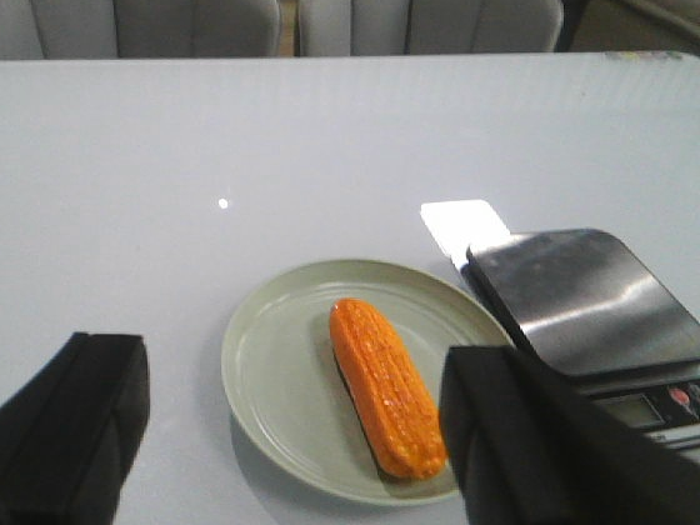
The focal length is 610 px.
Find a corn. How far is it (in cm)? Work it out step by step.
Position in the image: (386, 386)
Edge pixels: (353, 299), (423, 479)
Size in pixels = sqrt((423 - 353)^2 + (479 - 299)^2) = 193 px
True size ≈ 12.6 cm
Distance from the camera = focal length * true size / size in pixels = 610 * 12.6 / 193 = 39.8 cm
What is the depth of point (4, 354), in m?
0.409
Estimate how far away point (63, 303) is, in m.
0.448
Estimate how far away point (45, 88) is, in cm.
69.9
